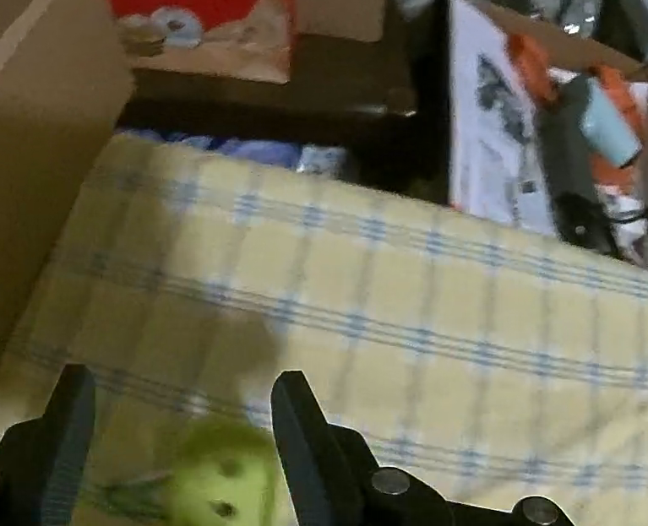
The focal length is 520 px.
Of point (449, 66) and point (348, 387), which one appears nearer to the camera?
point (348, 387)

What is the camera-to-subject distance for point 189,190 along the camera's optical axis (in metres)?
0.24

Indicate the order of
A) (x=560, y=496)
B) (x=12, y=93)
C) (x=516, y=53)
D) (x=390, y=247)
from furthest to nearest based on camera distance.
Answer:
1. (x=516, y=53)
2. (x=390, y=247)
3. (x=560, y=496)
4. (x=12, y=93)

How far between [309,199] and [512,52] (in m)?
0.43

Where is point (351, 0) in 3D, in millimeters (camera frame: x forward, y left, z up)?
(523, -45, 285)

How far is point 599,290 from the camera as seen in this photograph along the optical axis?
233 millimetres

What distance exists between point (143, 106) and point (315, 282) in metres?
0.41

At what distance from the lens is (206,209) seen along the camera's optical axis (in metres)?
0.23

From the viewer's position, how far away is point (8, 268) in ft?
0.60

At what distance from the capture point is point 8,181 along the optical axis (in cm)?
17.2

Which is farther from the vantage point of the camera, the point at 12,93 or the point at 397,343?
the point at 397,343

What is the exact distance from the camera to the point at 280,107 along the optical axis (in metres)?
0.53

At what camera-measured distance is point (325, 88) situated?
53.6 centimetres

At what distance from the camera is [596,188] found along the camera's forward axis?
0.47m

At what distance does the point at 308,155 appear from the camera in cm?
64.1

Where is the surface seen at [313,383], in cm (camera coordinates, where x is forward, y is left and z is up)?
(20.2, 0.3, -4.7)

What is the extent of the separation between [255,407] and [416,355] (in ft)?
0.23

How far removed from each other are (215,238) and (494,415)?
0.475ft

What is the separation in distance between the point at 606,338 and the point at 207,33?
44.6cm

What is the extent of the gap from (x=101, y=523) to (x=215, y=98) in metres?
0.45

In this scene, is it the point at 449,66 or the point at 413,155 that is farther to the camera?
the point at 413,155

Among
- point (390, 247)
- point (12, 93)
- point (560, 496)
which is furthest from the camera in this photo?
point (390, 247)

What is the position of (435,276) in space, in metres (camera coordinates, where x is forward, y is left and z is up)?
(0.229, -0.050, -0.006)
